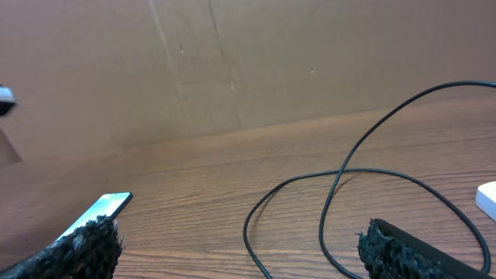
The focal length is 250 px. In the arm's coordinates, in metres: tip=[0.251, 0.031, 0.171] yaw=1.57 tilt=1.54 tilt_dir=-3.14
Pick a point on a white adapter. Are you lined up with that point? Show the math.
White adapter: at (486, 190)
Where the gripper would land, going straight down: below the picture
Error right in the picture ≈ 0.235 m
Error up in the picture ≈ 0.153 m
Picture right, in the arm's axes = (cos(yaw), sin(yaw)) = (cos(1.57), sin(1.57)) = (0.001, 1.000)
Picture up, in the arm's axes = (-sin(yaw), cos(yaw)) = (-1.000, 0.001)
Move = error right * picture right + error up * picture up = 0.235 * (0.001, 1.000) + 0.153 * (-1.000, 0.001) = (-0.153, 0.235) m
New position = tip + move = (0.251, 0.031) + (-0.153, 0.235) = (0.098, 0.266) m
Distance to move = sqrt((-0.153)^2 + 0.235^2) = 0.280 m
Lined up (within 0.02 m)? 0.280 >= 0.02, so no
